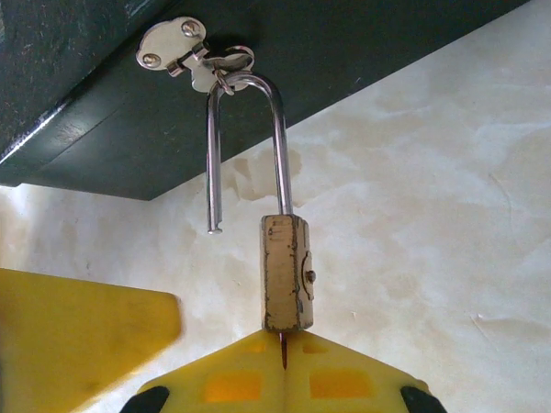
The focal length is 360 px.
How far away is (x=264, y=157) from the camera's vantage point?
0.175 metres

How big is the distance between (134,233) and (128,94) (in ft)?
0.409

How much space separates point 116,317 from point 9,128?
85mm

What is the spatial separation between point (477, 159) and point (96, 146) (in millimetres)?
144

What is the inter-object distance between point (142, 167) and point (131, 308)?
3.00 inches

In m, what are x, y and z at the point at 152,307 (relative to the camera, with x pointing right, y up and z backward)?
(-0.041, -0.034, -0.121)

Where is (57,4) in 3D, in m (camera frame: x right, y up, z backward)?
(-0.075, 0.069, -0.124)

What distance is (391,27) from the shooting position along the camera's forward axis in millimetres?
117

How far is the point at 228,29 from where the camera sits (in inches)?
4.05

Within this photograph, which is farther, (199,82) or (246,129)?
(246,129)

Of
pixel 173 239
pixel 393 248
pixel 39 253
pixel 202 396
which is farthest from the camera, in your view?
pixel 39 253

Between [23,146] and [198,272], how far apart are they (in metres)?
0.097

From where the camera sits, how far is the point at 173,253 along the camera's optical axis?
8.02 inches

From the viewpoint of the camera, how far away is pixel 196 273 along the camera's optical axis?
0.192 meters

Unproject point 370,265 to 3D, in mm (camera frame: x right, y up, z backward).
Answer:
(37, -23, -141)

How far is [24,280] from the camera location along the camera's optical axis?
11.9cm

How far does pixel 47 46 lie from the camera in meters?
0.125

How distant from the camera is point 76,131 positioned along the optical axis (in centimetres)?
13.3

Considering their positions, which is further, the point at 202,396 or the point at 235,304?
the point at 235,304

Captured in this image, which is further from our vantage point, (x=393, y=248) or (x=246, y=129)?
(x=246, y=129)

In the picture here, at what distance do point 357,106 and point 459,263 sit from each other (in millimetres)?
74

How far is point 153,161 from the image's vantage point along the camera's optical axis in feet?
0.554

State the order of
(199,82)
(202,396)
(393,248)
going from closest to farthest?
(202,396), (199,82), (393,248)
